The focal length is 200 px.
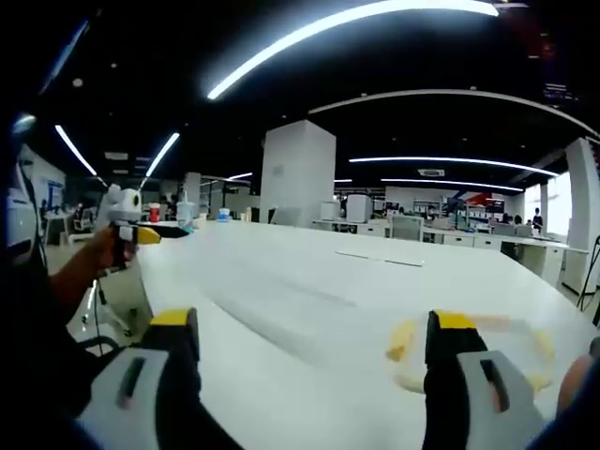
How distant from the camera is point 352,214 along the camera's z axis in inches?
112.76

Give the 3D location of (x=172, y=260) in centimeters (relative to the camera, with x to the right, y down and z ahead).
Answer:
(-36.9, 8.7, 43.0)

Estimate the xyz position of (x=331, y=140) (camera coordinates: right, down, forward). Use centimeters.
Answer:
(46.7, -190.6, 398.9)

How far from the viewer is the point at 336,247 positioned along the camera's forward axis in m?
0.772

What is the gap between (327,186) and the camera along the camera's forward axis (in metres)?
3.960

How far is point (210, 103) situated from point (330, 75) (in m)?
2.115

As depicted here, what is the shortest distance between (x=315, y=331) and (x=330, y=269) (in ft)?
0.899

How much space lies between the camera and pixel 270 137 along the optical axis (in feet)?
12.375

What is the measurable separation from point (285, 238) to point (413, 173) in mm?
5856

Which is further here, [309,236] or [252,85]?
[252,85]

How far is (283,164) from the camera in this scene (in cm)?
356.6

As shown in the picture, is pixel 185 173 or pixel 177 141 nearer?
pixel 177 141

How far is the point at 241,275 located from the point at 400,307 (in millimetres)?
314

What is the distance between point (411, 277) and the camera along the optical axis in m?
0.413

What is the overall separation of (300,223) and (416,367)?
3.230m

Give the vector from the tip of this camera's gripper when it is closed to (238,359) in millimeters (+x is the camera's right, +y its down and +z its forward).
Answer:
(-79, 70, 20)

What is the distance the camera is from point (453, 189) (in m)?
5.243

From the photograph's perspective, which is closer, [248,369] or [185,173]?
[248,369]

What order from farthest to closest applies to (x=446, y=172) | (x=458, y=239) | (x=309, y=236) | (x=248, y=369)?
(x=446, y=172), (x=458, y=239), (x=309, y=236), (x=248, y=369)

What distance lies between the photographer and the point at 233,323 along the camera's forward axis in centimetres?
21.0

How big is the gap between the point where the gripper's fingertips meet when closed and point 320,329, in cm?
11.2

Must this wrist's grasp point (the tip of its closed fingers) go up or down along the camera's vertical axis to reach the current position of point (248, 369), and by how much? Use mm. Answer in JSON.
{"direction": "down", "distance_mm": 71}

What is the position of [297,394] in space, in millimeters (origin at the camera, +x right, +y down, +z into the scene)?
(-10, 131, 114)

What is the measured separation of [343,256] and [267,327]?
0.454 m

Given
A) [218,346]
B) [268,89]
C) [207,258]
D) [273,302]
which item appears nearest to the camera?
[218,346]

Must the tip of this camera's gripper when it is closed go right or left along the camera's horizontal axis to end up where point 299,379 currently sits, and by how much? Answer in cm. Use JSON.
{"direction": "left", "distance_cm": 2.0}

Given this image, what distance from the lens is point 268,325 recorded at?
0.218 m
